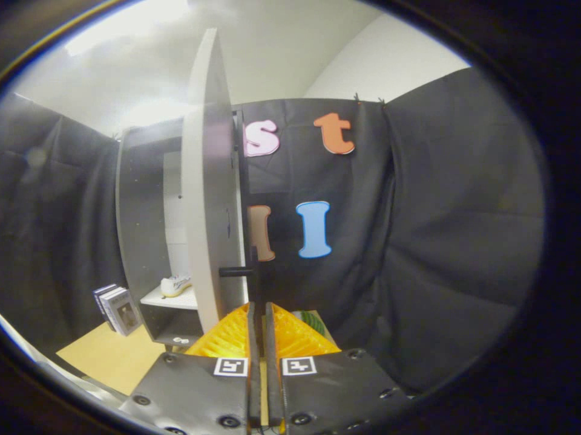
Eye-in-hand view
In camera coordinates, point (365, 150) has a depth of one thousand seven millimetres.
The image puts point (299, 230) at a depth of one thousand forty-seven millimetres.
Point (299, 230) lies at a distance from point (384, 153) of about six hundred ninety-six millimetres.
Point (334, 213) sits one thousand fifty-three millimetres from the camera.
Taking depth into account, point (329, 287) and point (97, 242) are one thousand three hundred ninety-one millimetres apart.
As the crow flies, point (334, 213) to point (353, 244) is two hundred seventeen millimetres.
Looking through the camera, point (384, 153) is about nine hundred eighty-two millimetres away.
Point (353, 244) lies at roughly one thousand forty-four millimetres from the camera.
